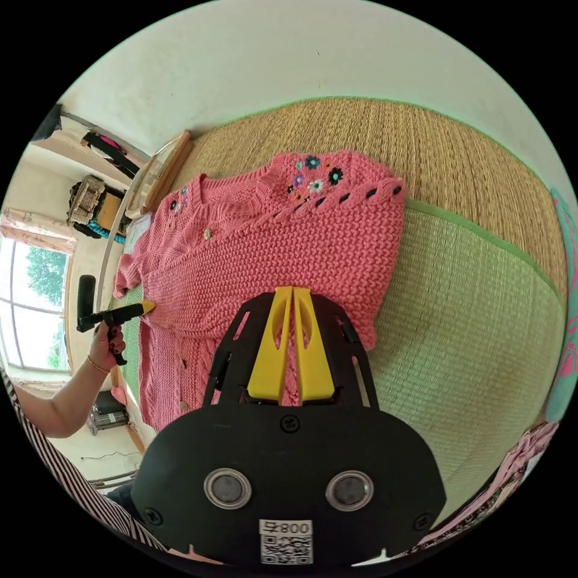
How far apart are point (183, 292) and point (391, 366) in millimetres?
312

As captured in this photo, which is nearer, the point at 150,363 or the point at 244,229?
the point at 244,229

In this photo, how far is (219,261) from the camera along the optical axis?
0.22 m

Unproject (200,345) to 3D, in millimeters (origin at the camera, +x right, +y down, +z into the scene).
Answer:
(-144, 82, 241)

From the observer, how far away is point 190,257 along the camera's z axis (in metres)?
0.25

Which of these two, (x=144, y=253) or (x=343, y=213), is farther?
(x=144, y=253)

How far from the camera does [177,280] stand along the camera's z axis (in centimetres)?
26.4

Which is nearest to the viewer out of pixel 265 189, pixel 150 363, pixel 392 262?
pixel 392 262

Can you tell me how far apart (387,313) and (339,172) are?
0.587 feet

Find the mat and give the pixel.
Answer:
(469, 301)

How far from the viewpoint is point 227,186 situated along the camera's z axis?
0.27 metres

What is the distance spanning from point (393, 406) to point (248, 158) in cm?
46.3

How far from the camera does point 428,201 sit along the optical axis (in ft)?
0.49

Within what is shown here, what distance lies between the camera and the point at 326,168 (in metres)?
0.19

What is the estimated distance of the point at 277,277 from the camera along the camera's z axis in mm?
185

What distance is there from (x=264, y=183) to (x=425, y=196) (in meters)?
0.22

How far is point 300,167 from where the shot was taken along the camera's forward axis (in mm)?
201

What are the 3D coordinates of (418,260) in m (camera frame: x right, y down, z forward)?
(0.142, -0.037, 0.157)

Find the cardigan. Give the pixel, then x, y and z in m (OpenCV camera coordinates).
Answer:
(289, 241), at (-0.002, -0.059, 0.185)
